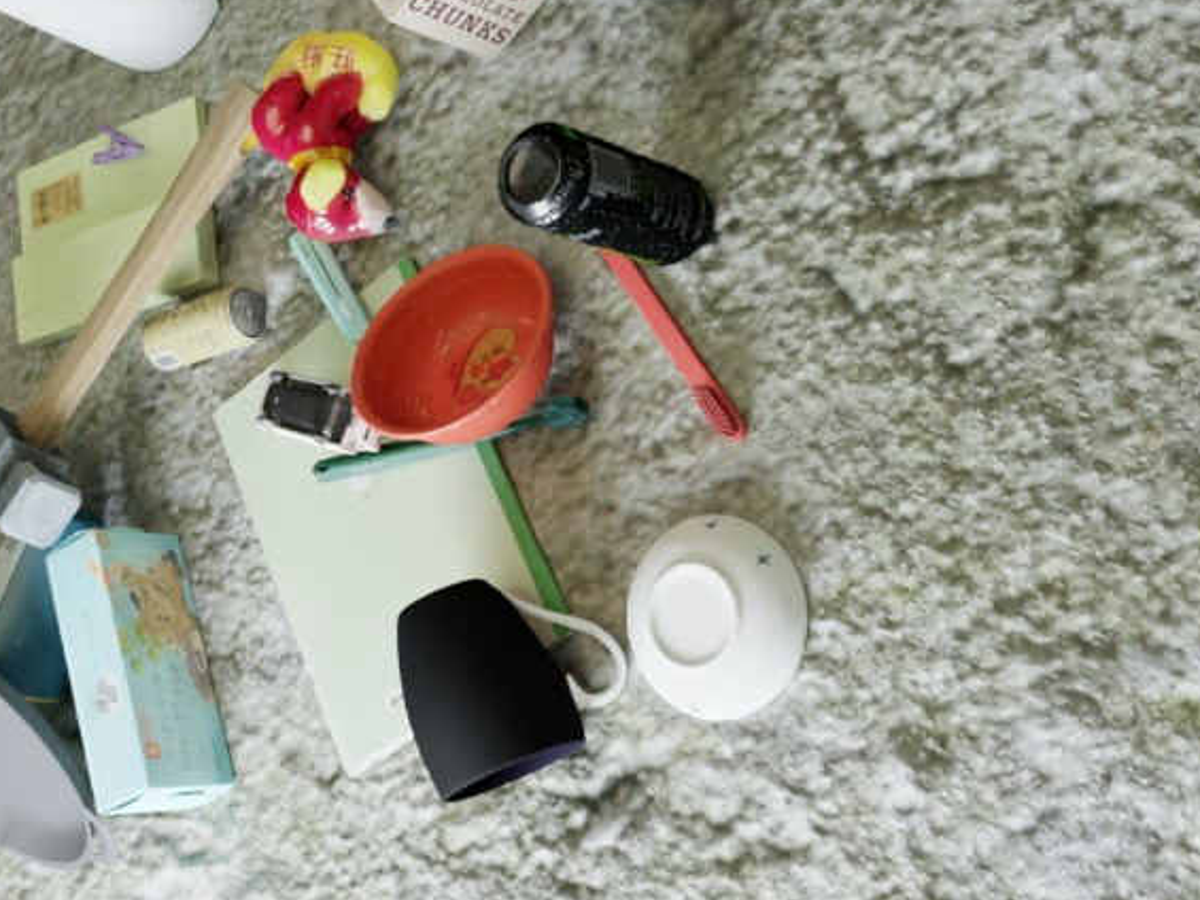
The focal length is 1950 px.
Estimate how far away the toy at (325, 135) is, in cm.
118.9
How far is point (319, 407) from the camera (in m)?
1.138
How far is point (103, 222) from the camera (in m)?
1.326
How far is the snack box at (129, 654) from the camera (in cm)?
121.8
